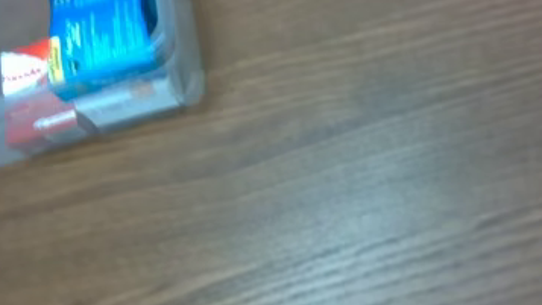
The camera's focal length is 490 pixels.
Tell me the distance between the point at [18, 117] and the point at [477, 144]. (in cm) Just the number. 32.9
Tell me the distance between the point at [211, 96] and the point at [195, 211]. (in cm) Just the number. 9.6
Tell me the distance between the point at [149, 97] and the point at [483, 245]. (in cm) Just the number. 25.8
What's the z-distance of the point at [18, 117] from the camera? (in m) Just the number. 0.359
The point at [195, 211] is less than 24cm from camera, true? No.
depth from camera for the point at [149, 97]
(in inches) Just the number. 14.9
